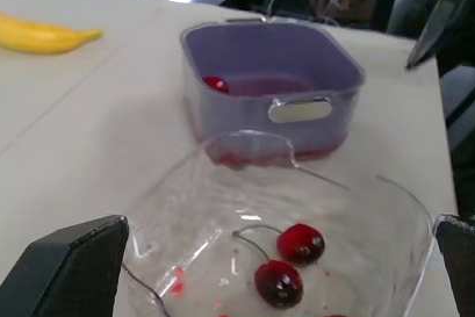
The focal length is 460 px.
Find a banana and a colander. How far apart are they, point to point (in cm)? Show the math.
Banana: at (24, 31), depth ≈ 52.3 cm
Colander: at (332, 80), depth ≈ 45.0 cm
Gap in the image plane ≈ 34.7 cm
Depth gap = 52.3 - 45.0 = 7.3 cm
Straight-line distance = √(gap in the image plane² + depth gap²) = √(34.7² + 7.3²) = 35.5 cm
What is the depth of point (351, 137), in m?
0.452
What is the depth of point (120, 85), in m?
0.495
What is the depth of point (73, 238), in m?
0.078
